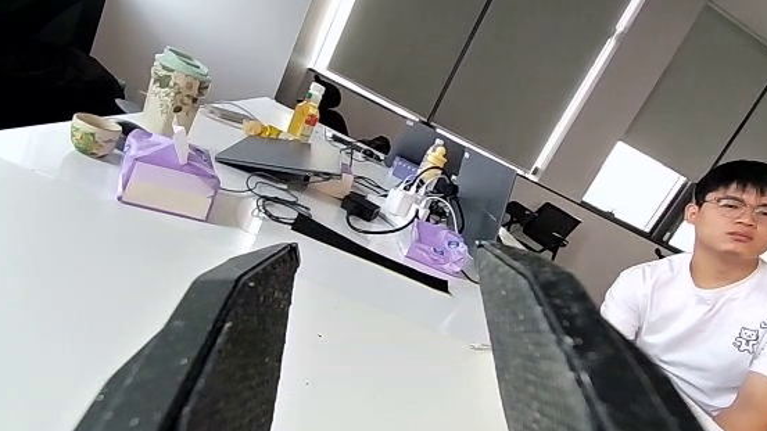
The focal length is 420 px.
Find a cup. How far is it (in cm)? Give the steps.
Position in the image: (95, 133)
Edge pixels: (88, 154), (99, 117)
Size in the image = √((99 − 88)² + (154 − 117)²) = 39 px
True size ≈ 5.1 cm
Distance from the camera = focal length × true size / size in the image = 420 × 5.1 / 39 = 54.9 cm
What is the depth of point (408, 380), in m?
0.419
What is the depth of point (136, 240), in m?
0.424
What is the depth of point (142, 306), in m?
0.341
